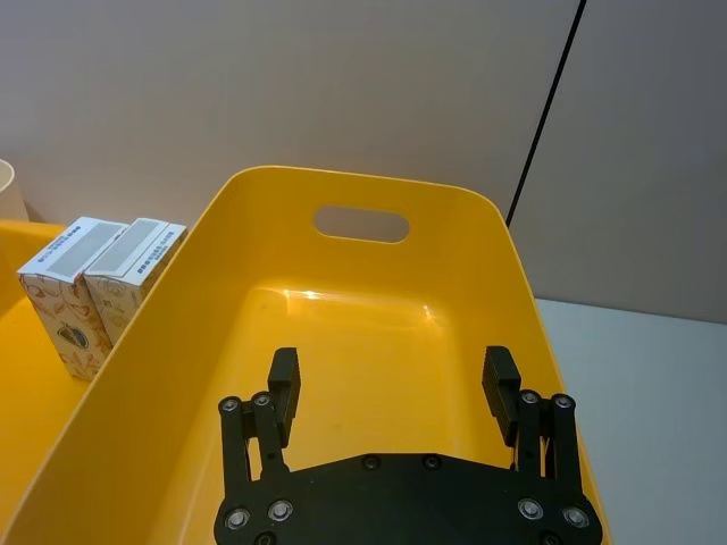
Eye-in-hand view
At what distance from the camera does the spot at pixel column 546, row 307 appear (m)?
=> Approximately 0.427 meters
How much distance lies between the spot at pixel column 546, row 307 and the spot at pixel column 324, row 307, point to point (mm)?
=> Approximately 213 millimeters
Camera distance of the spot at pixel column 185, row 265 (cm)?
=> Approximately 26.3 centimeters
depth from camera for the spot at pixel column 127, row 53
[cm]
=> Approximately 33.7 centimeters
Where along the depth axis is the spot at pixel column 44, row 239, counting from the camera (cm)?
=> Approximately 33.0 centimeters
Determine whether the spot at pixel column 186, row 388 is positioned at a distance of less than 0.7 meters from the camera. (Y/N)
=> Y
